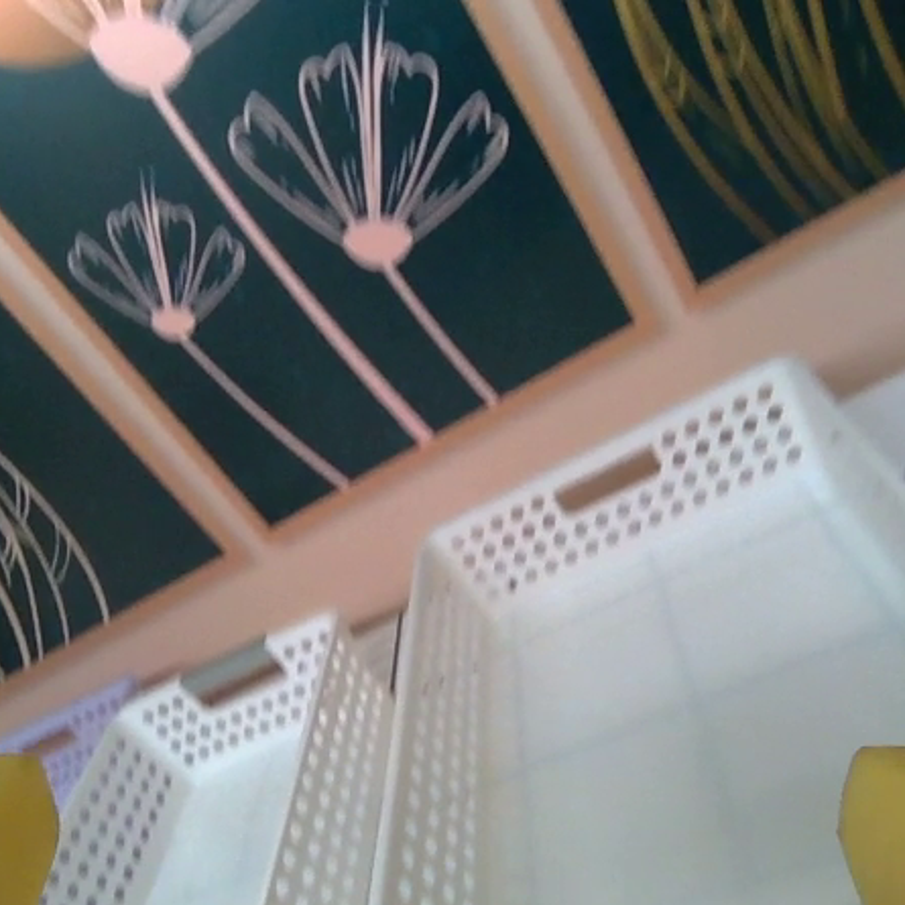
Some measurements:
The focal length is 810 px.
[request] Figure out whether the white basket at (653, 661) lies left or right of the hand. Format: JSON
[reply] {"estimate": "right"}
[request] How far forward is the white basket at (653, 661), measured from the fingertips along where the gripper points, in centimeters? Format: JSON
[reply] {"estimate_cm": 28.6}
